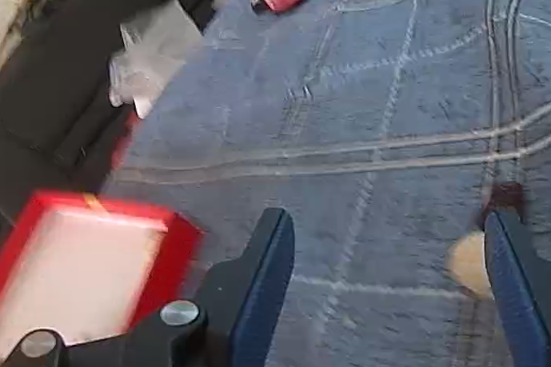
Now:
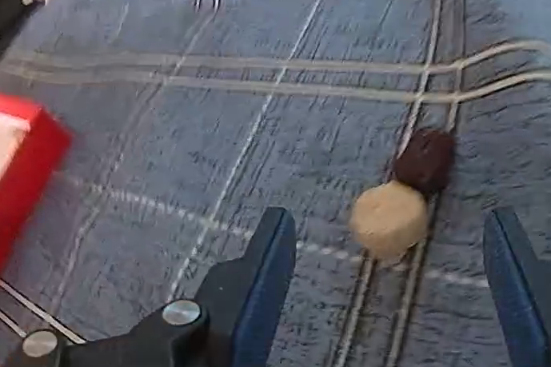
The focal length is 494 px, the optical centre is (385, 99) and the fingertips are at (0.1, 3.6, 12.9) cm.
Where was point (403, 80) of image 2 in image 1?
[476, 144]
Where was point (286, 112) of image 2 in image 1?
[385, 185]
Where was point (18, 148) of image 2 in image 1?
[158, 247]
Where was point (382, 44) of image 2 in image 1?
[456, 115]
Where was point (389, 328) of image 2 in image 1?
[488, 344]
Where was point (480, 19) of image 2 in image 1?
[530, 83]
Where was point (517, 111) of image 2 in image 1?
out of view
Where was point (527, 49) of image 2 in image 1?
out of view
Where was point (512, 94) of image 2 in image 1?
out of view
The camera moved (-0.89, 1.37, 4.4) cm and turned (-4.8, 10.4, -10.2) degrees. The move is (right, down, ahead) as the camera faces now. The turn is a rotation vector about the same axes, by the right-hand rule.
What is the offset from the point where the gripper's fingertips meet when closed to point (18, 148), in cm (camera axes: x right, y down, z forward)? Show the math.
In image 1: (158, 247)
Lens distortion: too large to triangulate
Depth by eye: about 20.3 cm
Right of the camera: about -19.0 cm
Down from the camera: about 2.5 cm
From the fingertips = (right, down, depth) - fingertips = (-19.0, 2.5, 20.3) - (0.1, 3.6, 12.9) = (-19.1, -1.1, 7.4) cm
Is that point where the fingertips would close? no
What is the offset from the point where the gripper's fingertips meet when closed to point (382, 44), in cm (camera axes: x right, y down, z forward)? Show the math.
In image 1: (456, 115)
Lens distortion: small
With the camera's turn undone = (456, 115) rotated by (4.8, -10.4, 10.2) degrees = (366, 78)
Disparity in y = 78 - 44 = 34 px
Pixels from centre = 78 - 99 = -21 px
Depth = (focal length * move down - pixels from centre * move ahead) / disparity = (494 * 1.37 - (-21) * 4.4) / 34 = (676.78 - (-92.4)) / 34 = 769.18 / 34 = 22.6 cm
Right of the camera = (x - centre x) * depth / focal length = (382 - 385) * 22.6 / 494 = -0.1 cm
Down from the camera = (y - centre y) * depth / focal length = (44 - 99) * 22.6 / 494 = -2.5 cm
From the fingertips = (right, down, depth) - fingertips = (-0.1, -2.5, 22.6) - (0.1, 3.6, 12.9) = (-0.2, -6.1, 9.7) cm
Is that point where the fingertips would close? no
